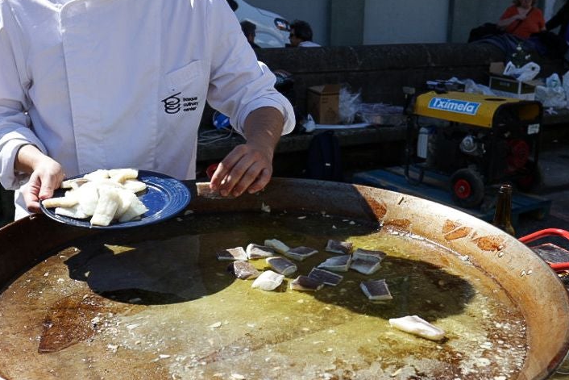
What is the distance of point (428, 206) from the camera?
2.09 metres

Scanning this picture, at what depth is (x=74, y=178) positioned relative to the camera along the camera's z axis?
6.38 feet

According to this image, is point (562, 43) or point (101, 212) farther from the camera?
point (562, 43)

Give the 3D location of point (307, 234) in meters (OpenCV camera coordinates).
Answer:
(0.07, 0.14, 2.07)

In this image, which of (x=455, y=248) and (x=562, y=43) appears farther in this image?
(x=562, y=43)

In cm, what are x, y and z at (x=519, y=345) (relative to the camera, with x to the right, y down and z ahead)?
(51, 34, 147)

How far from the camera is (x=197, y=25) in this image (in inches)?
83.4

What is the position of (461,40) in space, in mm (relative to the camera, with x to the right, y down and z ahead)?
(3981, -3364, 15058)

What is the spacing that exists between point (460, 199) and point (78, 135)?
13.9ft

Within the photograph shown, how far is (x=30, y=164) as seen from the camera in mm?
1804

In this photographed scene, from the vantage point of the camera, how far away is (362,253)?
6.14 ft

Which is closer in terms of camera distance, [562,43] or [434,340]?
[434,340]

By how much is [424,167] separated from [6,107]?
4841 mm

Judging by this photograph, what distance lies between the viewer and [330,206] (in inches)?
87.9

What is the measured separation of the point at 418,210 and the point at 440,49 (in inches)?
242

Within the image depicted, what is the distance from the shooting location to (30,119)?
2.09 m

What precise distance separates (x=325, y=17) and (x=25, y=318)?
12.3m

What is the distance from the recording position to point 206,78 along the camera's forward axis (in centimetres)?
217

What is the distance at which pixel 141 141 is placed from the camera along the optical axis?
2101 mm

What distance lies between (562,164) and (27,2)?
7212 millimetres

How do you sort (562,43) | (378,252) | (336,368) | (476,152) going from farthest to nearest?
(562,43) → (476,152) → (378,252) → (336,368)

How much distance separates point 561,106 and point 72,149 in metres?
7.68

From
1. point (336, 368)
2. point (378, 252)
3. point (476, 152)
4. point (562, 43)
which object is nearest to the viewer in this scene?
point (336, 368)
